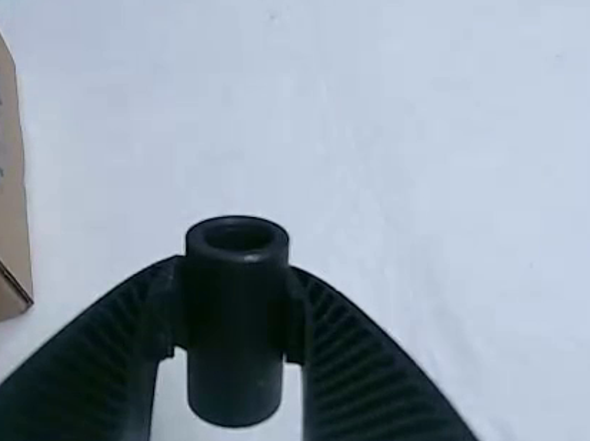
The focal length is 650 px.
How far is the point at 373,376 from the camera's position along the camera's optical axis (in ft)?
0.330

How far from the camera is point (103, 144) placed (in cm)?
26.2

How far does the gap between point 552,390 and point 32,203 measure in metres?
0.191

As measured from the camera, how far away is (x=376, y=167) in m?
0.239

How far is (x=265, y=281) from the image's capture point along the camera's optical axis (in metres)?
0.118

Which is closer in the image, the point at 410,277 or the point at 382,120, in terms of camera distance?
the point at 410,277

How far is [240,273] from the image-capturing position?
0.115m

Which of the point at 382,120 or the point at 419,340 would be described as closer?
the point at 419,340

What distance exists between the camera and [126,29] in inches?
11.92

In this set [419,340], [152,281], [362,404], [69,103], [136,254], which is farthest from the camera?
[69,103]

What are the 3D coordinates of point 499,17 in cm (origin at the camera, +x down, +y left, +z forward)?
(-8.5, -8.5, 27.5)

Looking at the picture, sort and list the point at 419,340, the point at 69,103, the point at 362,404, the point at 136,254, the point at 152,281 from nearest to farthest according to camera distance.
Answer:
1. the point at 362,404
2. the point at 152,281
3. the point at 419,340
4. the point at 136,254
5. the point at 69,103

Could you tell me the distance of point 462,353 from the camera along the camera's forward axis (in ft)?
0.647

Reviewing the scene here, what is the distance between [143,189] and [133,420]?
16.4 centimetres

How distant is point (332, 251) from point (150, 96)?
4.43 inches

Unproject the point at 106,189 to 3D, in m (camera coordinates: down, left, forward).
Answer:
(-0.012, 0.074, 0.249)

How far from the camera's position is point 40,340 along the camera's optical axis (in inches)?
8.46

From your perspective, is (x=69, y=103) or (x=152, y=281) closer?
(x=152, y=281)

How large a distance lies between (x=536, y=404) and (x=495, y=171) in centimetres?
8.0

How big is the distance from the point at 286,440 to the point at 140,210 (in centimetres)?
10.1

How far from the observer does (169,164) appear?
0.252m

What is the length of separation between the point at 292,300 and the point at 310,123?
0.143m

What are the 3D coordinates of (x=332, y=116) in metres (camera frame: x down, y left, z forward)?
(-0.041, -0.015, 0.255)
